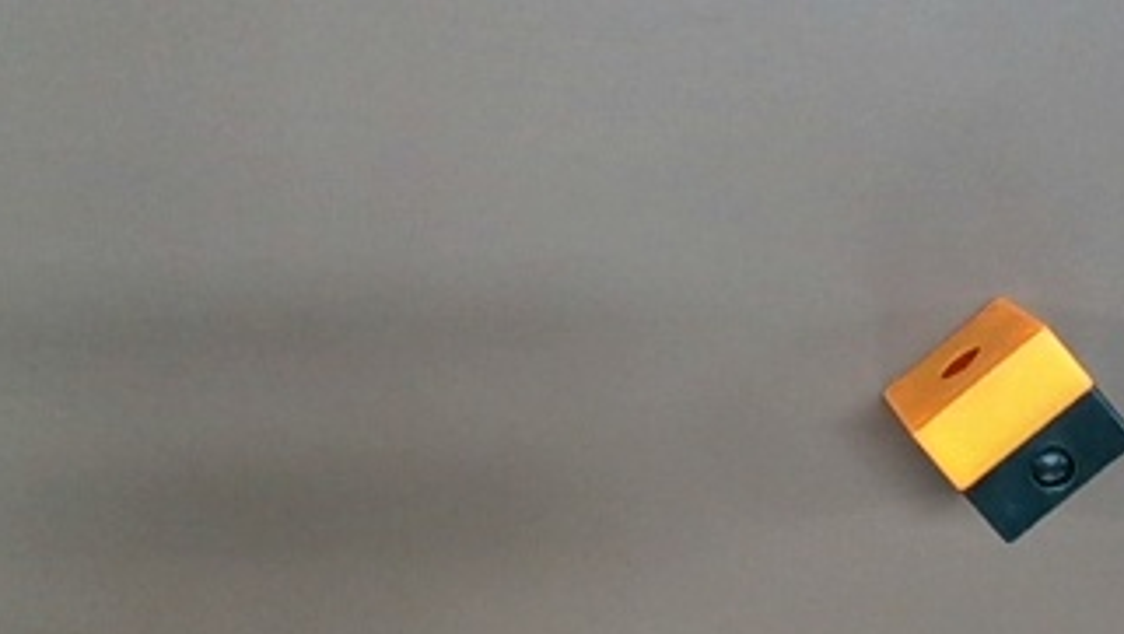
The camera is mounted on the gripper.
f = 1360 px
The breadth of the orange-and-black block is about 72 mm.
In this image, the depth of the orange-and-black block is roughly 569 mm.
